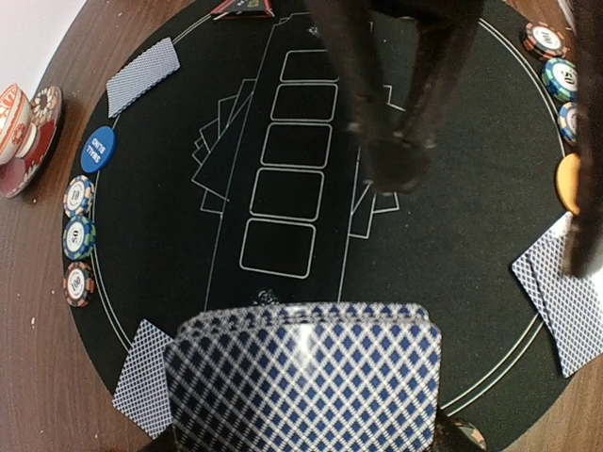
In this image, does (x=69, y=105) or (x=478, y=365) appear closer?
(x=478, y=365)

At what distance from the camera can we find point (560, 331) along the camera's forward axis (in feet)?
0.485

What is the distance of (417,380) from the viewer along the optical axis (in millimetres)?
64

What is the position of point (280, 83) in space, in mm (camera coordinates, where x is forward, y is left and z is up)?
(223, 23, 116)

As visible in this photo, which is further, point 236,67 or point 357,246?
point 236,67

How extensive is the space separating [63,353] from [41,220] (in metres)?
0.147

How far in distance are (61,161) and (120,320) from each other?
0.673 ft

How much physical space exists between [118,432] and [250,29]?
1.220 feet

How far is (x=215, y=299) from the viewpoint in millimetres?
199

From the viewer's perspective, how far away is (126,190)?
0.770 ft

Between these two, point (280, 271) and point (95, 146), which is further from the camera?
point (95, 146)

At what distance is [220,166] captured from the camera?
0.218 meters

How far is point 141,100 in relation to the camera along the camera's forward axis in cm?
25.4

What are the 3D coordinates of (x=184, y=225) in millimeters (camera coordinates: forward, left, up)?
(215, 90, 7)

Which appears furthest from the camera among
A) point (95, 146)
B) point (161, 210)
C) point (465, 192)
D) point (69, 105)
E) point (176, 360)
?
point (69, 105)

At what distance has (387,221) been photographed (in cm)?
18.6

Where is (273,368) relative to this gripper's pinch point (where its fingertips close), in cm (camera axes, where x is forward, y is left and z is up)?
(-3.1, 0.9, 2.5)

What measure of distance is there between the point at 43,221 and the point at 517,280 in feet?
1.408

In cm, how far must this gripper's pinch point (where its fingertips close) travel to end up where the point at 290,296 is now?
9.9

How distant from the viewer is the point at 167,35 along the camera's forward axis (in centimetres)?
27.0

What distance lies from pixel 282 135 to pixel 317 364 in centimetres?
18.0

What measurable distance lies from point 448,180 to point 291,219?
4.03 inches

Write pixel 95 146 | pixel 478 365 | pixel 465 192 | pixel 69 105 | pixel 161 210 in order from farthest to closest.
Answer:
1. pixel 69 105
2. pixel 95 146
3. pixel 161 210
4. pixel 465 192
5. pixel 478 365

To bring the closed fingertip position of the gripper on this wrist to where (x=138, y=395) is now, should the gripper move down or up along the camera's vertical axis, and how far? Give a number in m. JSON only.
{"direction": "down", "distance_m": 0.068}

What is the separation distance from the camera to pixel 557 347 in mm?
148

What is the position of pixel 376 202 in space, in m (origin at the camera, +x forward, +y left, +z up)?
(0.190, -0.040, 0.020)

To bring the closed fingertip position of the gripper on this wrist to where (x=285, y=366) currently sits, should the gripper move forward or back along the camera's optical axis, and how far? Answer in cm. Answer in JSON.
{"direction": "back", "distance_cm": 3.1}
